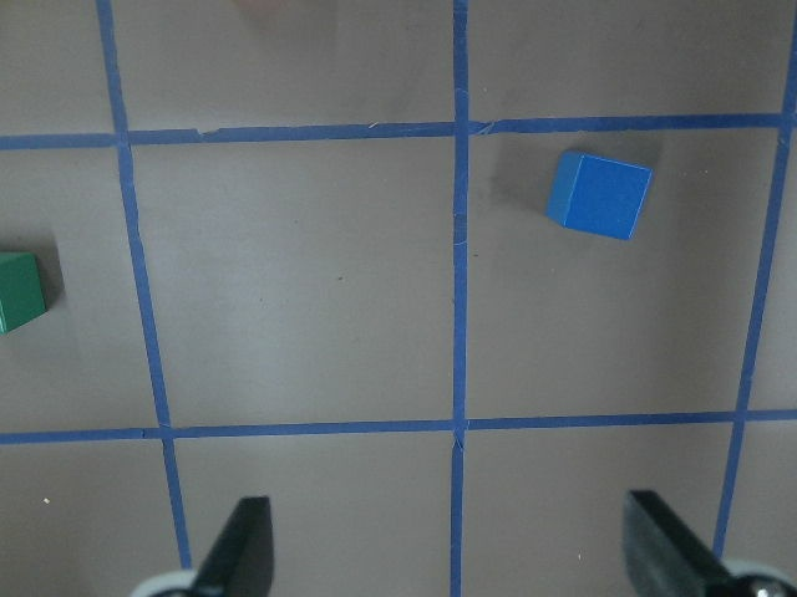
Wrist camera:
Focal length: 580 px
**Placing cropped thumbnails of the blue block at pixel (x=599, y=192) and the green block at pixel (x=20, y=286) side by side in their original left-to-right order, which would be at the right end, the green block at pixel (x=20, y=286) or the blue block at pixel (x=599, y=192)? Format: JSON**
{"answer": "the blue block"}

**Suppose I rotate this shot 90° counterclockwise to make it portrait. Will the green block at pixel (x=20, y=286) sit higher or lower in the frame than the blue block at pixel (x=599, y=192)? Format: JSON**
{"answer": "lower"}

